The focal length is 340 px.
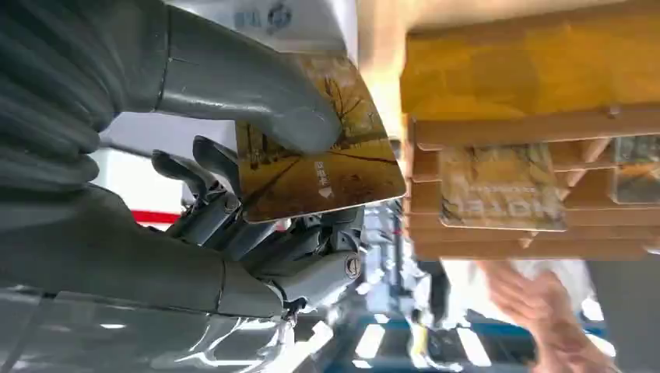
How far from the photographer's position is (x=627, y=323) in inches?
11.97

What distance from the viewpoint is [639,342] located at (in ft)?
0.97

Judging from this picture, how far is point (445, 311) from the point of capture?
196.4 centimetres

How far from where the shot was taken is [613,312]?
0.31 m

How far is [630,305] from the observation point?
1.012ft
